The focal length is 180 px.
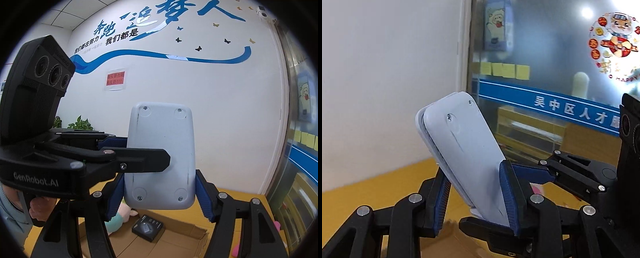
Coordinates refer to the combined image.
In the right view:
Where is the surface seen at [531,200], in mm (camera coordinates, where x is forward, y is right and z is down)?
(84, 26, 37)

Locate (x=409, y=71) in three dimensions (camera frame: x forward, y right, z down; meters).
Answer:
(0.768, -0.340, -0.270)

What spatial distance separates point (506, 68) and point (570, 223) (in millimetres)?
956

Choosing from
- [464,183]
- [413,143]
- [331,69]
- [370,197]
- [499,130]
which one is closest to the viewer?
[464,183]

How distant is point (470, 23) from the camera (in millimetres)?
923

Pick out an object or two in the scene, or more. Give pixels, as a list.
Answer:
- frosted glass partition (564, 35)

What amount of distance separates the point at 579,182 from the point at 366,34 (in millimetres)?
821

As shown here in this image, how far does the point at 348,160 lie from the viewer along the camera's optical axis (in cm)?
64.3

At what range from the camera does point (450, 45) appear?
0.894 m

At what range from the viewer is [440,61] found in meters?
0.882

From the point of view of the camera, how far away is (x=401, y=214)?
0.232 feet

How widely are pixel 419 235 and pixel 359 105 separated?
2.492ft

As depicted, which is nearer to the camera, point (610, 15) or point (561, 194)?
point (610, 15)

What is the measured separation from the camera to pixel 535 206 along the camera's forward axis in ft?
0.260

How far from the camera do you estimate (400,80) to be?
0.746 metres

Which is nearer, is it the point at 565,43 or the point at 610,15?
the point at 610,15

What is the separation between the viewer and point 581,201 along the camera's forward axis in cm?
71.1

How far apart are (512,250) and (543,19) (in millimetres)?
922
